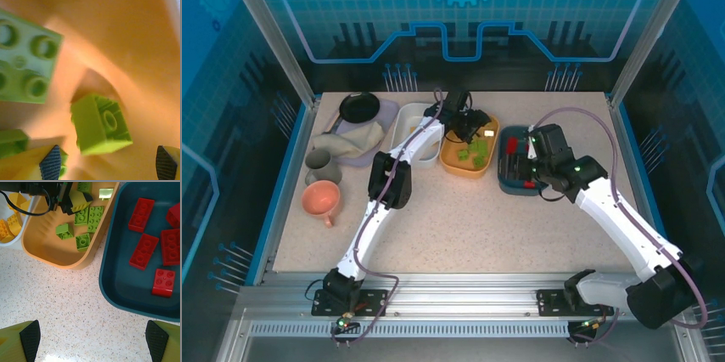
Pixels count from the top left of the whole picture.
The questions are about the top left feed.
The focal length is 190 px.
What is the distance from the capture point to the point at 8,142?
0.092 meters

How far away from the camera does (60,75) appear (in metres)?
0.107

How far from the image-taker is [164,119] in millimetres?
112

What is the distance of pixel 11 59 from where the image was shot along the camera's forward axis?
0.074 meters

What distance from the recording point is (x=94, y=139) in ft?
0.355

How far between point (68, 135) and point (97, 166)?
34 millimetres

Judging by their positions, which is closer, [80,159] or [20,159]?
[20,159]

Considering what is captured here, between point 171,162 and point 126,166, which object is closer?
point 171,162

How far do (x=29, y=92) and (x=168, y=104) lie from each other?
0.242ft

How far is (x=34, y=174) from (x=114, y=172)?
77 mm

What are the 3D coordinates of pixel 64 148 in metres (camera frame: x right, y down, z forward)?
(-0.017, 0.040, 0.130)

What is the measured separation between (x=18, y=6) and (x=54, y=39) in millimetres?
20

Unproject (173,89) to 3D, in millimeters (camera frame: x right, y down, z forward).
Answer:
(44, 0, 95)

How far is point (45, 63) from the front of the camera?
84 mm

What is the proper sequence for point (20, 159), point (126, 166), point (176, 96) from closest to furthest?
point (20, 159) → point (176, 96) → point (126, 166)

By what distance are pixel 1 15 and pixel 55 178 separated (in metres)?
0.078

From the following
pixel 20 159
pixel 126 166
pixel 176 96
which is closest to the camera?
pixel 20 159

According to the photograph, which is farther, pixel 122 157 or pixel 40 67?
pixel 122 157

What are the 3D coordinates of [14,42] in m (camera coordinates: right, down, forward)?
(-0.029, -0.018, 0.073)

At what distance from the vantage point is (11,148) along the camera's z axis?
9.2 centimetres

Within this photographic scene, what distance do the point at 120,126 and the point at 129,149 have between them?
0.023 m

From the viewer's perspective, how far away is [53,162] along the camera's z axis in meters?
0.094

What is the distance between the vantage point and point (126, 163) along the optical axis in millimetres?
131
